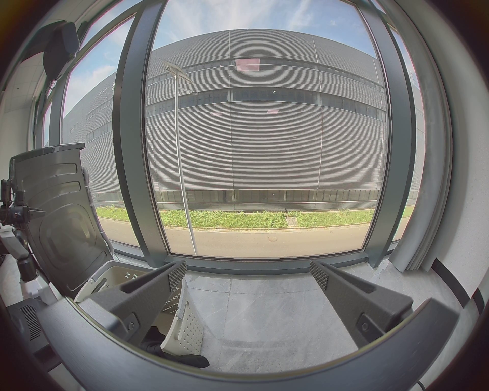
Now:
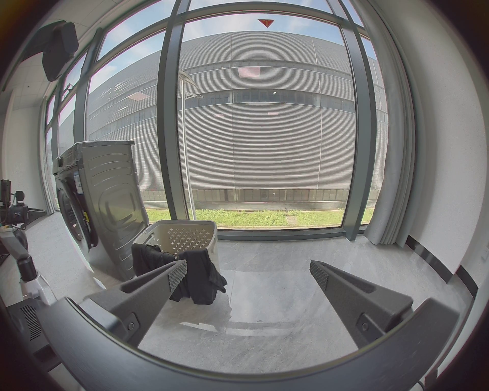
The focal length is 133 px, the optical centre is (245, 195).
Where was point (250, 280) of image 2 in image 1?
[249, 296]
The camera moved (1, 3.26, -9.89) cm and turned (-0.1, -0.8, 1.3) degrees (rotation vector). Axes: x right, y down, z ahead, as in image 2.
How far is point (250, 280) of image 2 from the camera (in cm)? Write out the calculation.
Same point in image 1: (249, 296)
Lens distortion: too large to triangulate
Estimated depth ≈ 68.4 cm
